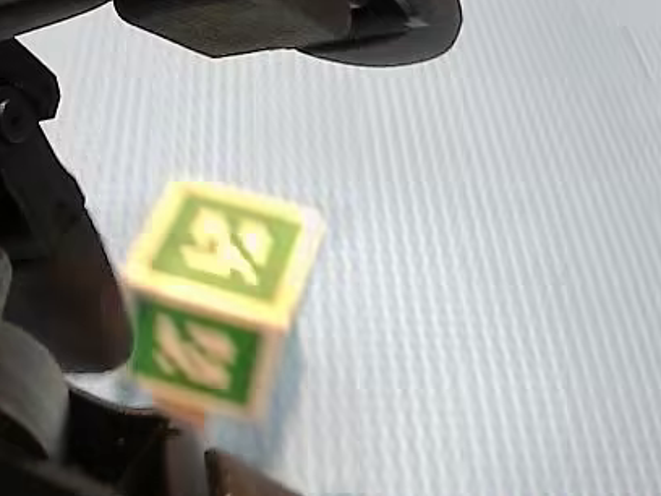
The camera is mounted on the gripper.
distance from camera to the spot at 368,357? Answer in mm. Depth: 255 millimetres.
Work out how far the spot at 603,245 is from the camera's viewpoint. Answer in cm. It's about 29.9 centimetres away.
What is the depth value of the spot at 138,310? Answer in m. 0.212 metres, roughly.
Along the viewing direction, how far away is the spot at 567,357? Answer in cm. I'd say 26.6 centimetres.
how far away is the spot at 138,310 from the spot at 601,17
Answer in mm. I get 247 millimetres.
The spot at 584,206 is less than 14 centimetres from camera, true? No
